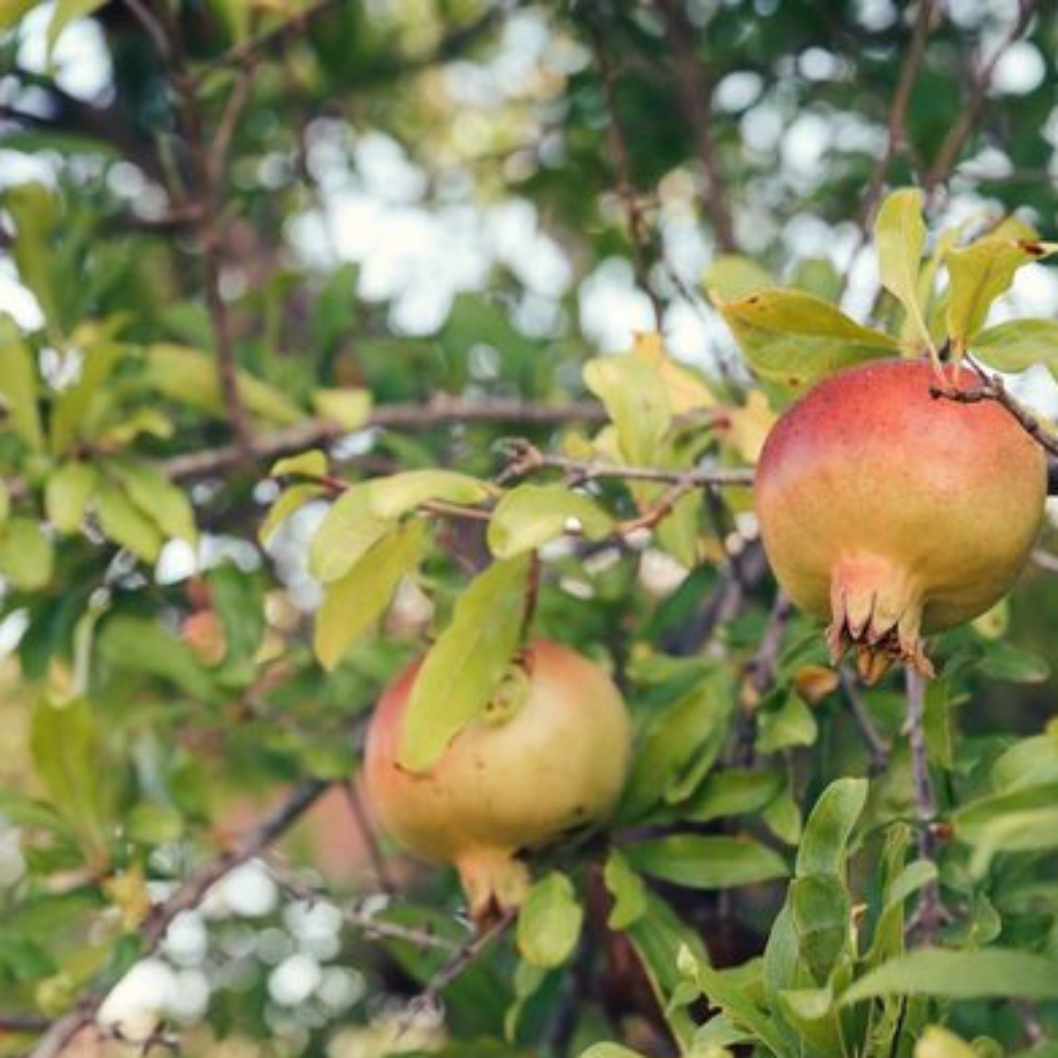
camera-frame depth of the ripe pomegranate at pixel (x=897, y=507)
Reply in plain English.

Somewhere near 26.3 inches.

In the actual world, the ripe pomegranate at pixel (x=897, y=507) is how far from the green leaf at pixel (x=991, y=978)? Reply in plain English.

approx 5.3 inches

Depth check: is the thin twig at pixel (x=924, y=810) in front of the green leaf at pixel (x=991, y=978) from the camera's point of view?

Nope

